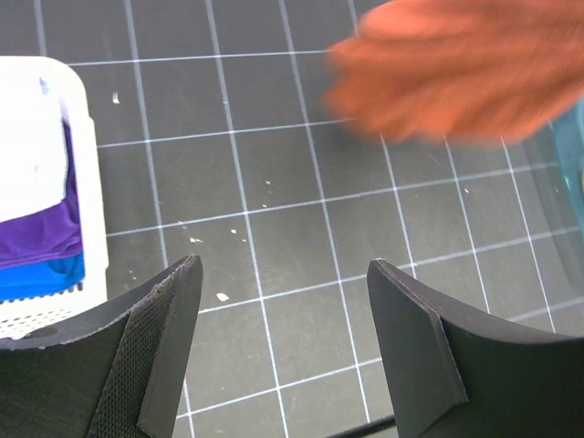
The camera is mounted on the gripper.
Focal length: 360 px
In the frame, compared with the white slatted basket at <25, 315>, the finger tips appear higher.
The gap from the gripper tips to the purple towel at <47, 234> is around 0.312 meters.
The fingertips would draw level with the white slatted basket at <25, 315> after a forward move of 0.078 meters.
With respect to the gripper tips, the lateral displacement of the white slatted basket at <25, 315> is 0.270 meters to the left.
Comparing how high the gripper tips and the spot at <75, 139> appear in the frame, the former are lower.
